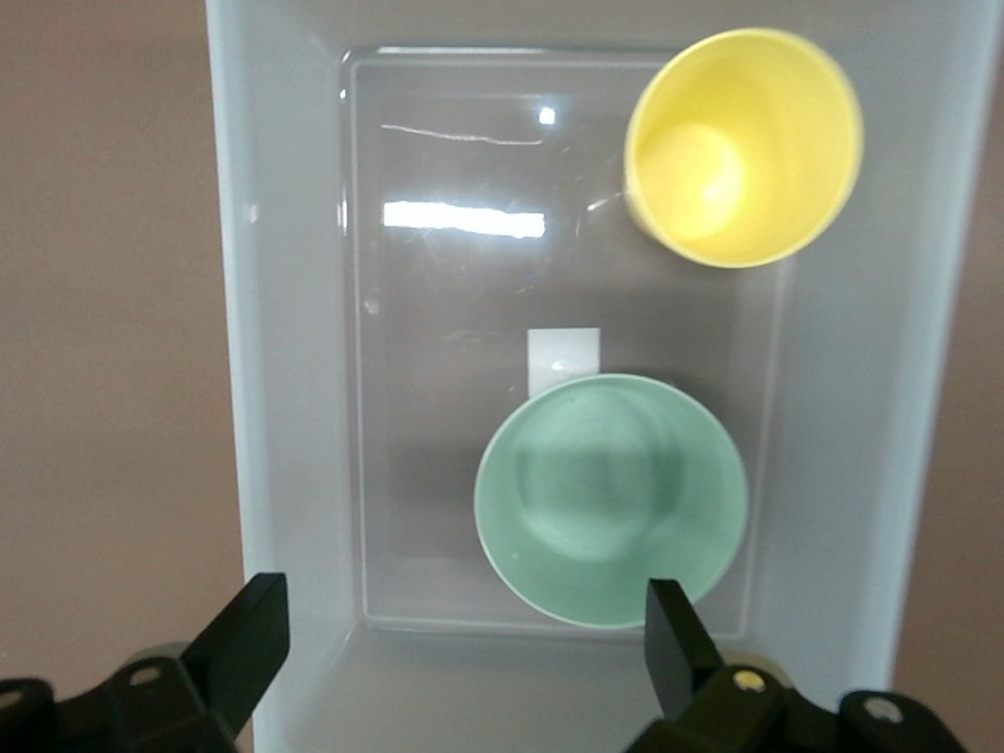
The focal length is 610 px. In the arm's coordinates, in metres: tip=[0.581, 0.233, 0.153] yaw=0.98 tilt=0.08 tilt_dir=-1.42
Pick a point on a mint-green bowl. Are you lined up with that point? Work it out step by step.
Mint-green bowl: at (612, 485)
Going straight down, the gripper lands at: (504, 465)
Offset right in the image: about 0.056 m
Offset up in the image: about -0.015 m
Image right, in the arm's axes = (cos(yaw), sin(yaw)) = (cos(0.98), sin(0.98)) = (0.557, 0.830)
Image up, in the arm's axes = (-sin(yaw), cos(yaw)) = (-0.830, 0.557)
Move = offset right * image right + offset up * image up = 0.056 * (0.557, 0.830) + (-0.015) * (-0.830, 0.557) = (0.044, 0.038) m
Goal = tip + move = (0.581, 0.233) + (0.044, 0.038) = (0.625, 0.271) m
Distance to move = sqrt(0.044^2 + 0.038^2) = 0.058 m
Lined up (within 0.02 m)? 0.058 >= 0.02, so no
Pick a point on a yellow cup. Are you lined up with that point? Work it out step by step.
Yellow cup: at (744, 141)
Going straight down, the gripper lands at: (504, 465)
Offset right in the image: about 0.112 m
Offset up in the image: about 0.150 m
Image right, in the arm's axes = (cos(yaw), sin(yaw)) = (cos(0.98), sin(0.98)) = (0.557, 0.830)
Image up, in the arm's axes = (-sin(yaw), cos(yaw)) = (-0.830, 0.557)
Move = offset right * image right + offset up * image up = 0.112 * (0.557, 0.830) + 0.150 * (-0.830, 0.557) = (-0.062, 0.177) m
Goal = tip + move = (0.581, 0.233) + (-0.062, 0.177) = (0.519, 0.410) m
Distance to move = sqrt((-0.062)^2 + 0.177^2) = 0.188 m
Lined up (within 0.02 m)? 0.188 >= 0.02, so no
